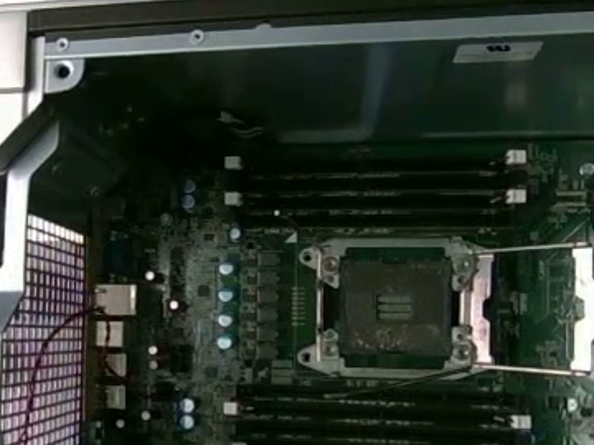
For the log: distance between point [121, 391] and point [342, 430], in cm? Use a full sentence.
Point [121, 391] and point [342, 430] are 11.7 cm apart.
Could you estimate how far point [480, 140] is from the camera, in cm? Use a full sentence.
Looking through the camera, point [480, 140] is about 34.9 cm away.
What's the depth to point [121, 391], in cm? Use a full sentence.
From where the picture was taken, point [121, 391] is about 33.1 cm away.
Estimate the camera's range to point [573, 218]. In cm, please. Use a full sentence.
From the look of it, point [573, 218] is 34.4 cm from the camera.
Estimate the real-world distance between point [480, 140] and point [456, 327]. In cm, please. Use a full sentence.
The straight-line distance between point [480, 140] and point [456, 327] is 9.5 cm.
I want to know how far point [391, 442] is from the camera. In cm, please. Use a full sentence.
In camera coordinates, point [391, 442] has a depth of 32.8 cm.
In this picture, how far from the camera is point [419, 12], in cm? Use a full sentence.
Point [419, 12] lies at roughly 22.1 cm from the camera.
